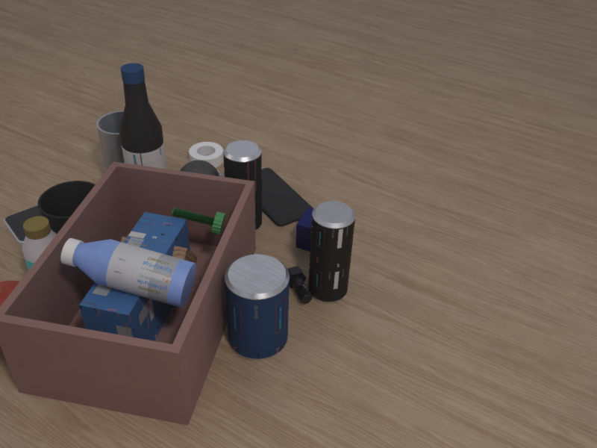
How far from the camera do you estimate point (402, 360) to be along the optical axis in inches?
30.61

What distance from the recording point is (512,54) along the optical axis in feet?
4.89

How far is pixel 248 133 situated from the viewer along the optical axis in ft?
3.88

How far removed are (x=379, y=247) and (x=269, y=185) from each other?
0.22m

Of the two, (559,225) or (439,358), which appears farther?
(559,225)

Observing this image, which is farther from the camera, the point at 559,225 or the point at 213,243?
the point at 559,225

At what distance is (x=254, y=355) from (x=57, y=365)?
220 mm

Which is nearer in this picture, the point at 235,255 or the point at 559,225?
the point at 235,255

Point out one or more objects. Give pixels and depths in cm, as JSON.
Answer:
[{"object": "phone", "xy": [280, 200], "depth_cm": 101.0}, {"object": "bolt", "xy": [299, 284], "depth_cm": 84.7}]

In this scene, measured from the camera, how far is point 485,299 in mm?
863

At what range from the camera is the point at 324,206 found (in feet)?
2.60

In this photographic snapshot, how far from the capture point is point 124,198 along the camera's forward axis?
2.973 ft

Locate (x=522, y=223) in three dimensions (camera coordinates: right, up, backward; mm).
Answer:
(348, 1, -995)

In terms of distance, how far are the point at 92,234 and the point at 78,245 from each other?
0.12m

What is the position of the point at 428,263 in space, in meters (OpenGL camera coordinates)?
(0.186, -0.057, -0.915)

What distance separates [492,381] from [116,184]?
0.55 meters

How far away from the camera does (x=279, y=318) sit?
738 mm

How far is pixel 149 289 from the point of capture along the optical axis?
692 mm
